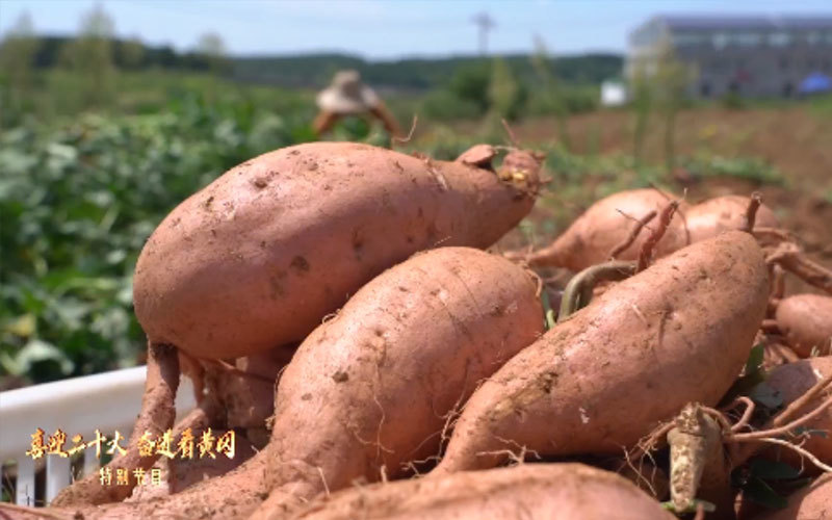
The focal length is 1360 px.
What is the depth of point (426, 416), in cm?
52.5
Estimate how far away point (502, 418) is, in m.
0.509
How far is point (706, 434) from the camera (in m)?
0.489
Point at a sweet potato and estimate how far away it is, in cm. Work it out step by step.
Position in the image: (308, 239)
Edges: (136, 299), (539, 161)
Apparent size = √((539 − 136)² + (299 − 161)²) = 426 px
Real size ≈ 18.0 cm
Distance from the camera = focal length × real size ÷ apparent size = 1360 × 18.0 ÷ 426 = 57.5 cm
